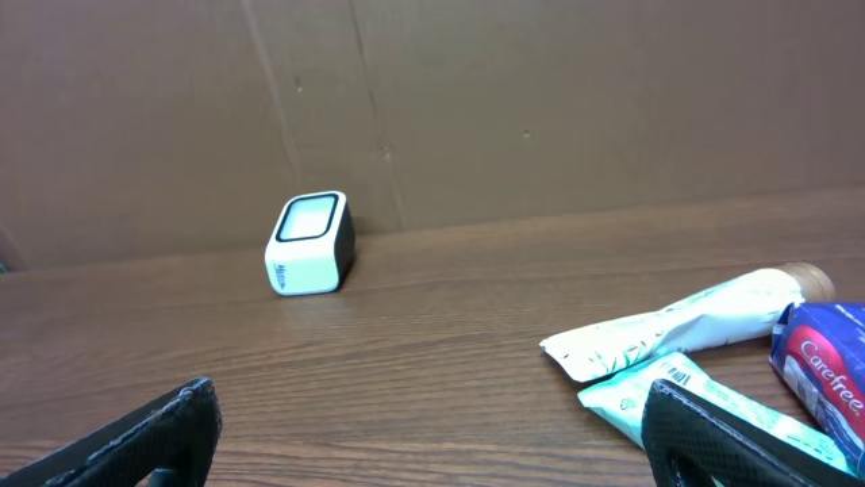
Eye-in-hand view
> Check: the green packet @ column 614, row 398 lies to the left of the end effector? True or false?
False.
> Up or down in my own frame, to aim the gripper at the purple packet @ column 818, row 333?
Down.
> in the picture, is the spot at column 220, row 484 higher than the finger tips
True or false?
False.
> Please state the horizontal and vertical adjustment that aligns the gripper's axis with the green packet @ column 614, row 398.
Right by 0.121 meters, then down by 0.141 meters.
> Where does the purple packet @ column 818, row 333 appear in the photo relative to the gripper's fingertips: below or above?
Above.
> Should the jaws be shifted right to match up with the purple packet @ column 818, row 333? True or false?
True.
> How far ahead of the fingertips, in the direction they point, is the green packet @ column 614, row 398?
Approximately 0.147 meters.
